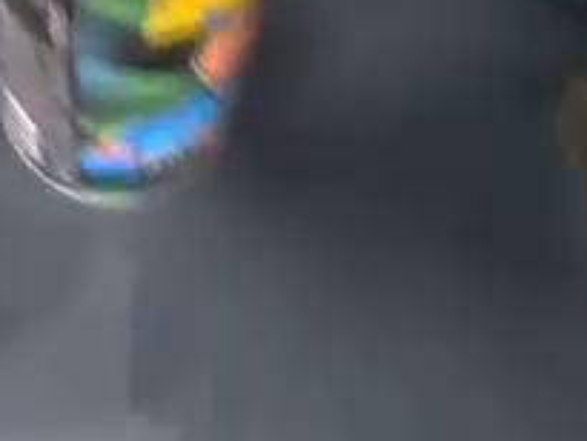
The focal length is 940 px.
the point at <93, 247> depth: 27.5 centimeters.
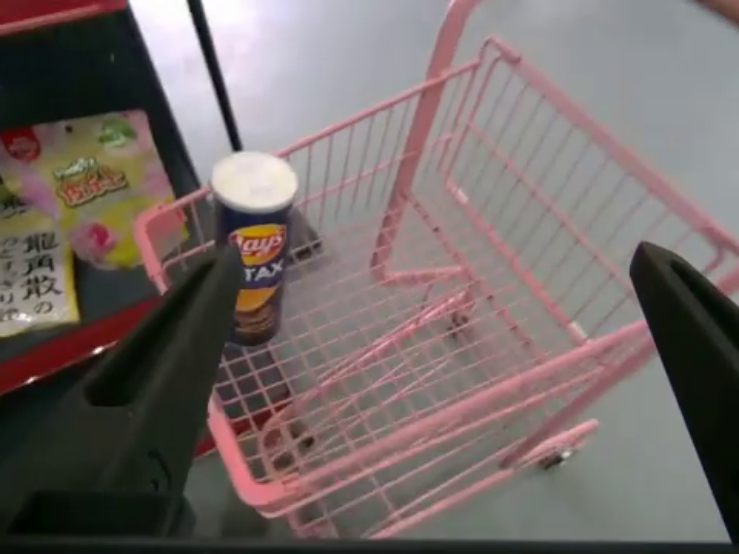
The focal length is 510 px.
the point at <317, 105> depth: 168.8 centimeters.
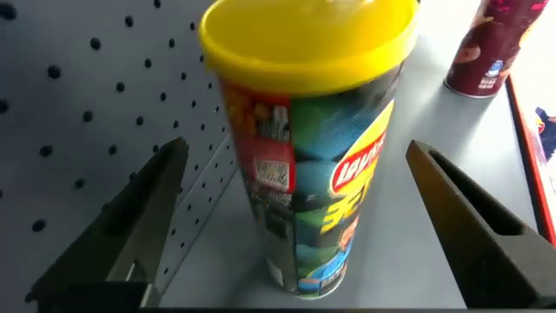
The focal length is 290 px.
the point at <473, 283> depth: 8.4 centimeters.
